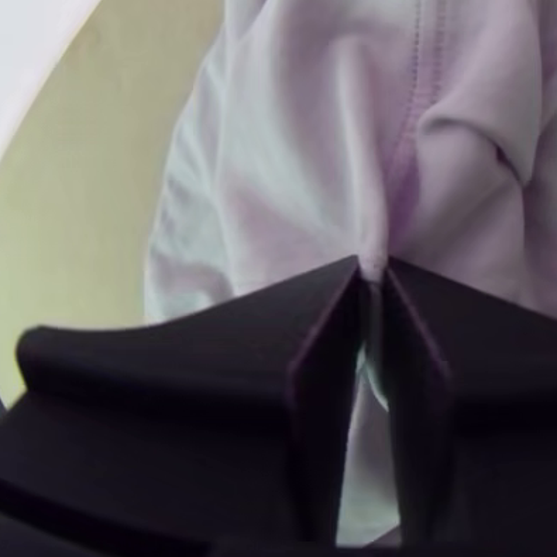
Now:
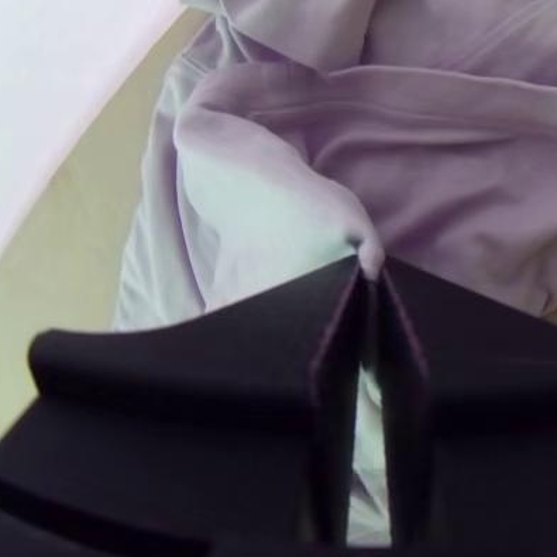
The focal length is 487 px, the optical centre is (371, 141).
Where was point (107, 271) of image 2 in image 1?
[146, 163]
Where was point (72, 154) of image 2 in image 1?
[105, 3]
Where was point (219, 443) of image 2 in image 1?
on the gripper
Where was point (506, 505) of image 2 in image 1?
on the gripper
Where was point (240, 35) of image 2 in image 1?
out of view
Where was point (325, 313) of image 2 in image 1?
on the gripper
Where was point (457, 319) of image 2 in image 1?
on the gripper
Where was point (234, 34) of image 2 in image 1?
out of view
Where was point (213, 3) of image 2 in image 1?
out of view
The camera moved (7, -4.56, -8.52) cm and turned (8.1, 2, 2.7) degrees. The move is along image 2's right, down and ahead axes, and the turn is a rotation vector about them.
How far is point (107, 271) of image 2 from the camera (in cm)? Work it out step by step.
In image 1: (146, 163)
Lens distortion: too large to triangulate
Estimated depth ~ 30.3 cm
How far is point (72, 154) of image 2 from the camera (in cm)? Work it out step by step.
In image 1: (105, 3)
Lens distortion: too large to triangulate
Estimated depth ~ 31.6 cm
